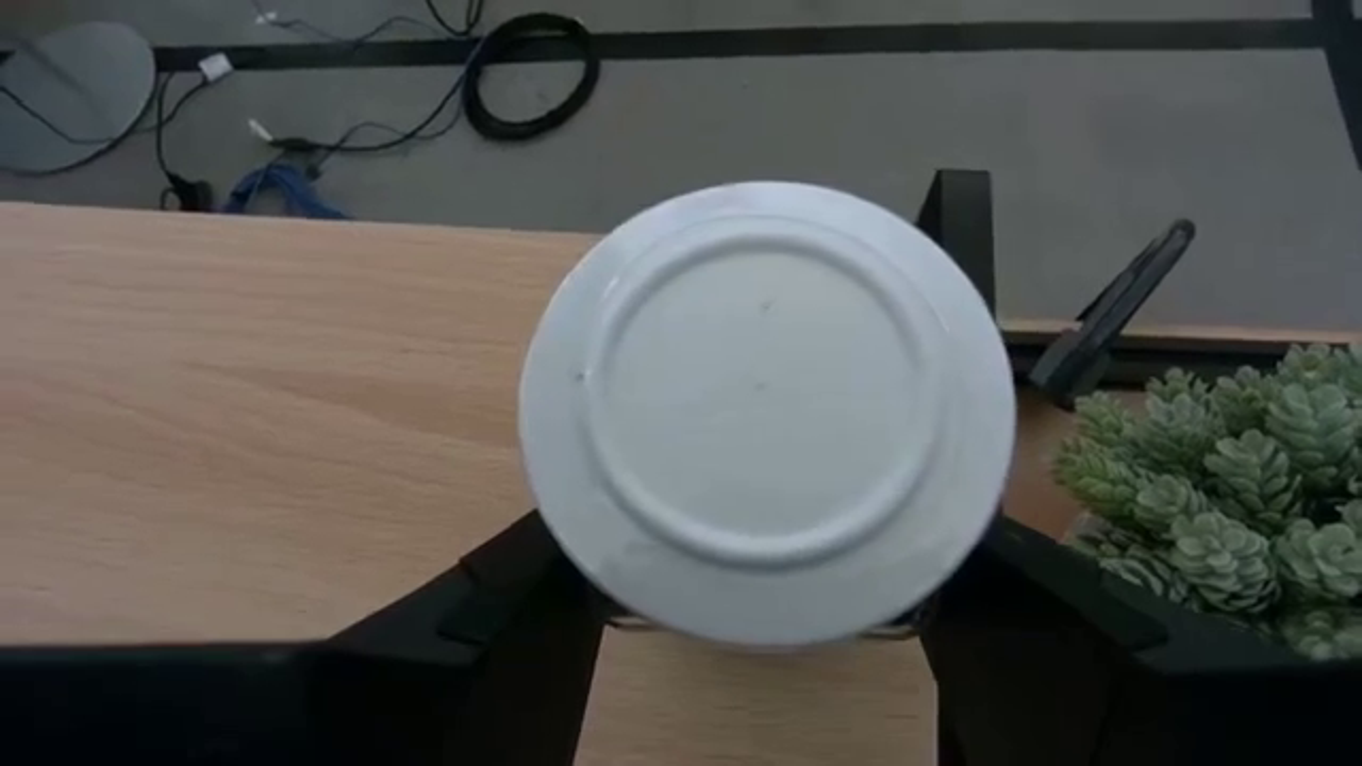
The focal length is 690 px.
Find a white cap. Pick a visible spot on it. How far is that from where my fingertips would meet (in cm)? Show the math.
Where the fingertips would meet: pixel (752, 503), depth ≈ 10.9 cm
White cap: pixel (769, 405), depth ≈ 6.7 cm
Ahead = object depth - fingertip depth = 6.7 - 10.9 = -4.2 cm
Right of the fingertips ≈ -0.2 cm
Down from the fingertips ≈ -1.7 cm
Distance = √(ahead² + right² + down²) = √((-4.2)² + (-0.2)² + (-1.7)²) = 4.5 cm
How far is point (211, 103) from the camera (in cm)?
150.3
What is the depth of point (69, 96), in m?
1.545
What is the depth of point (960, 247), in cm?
15.0
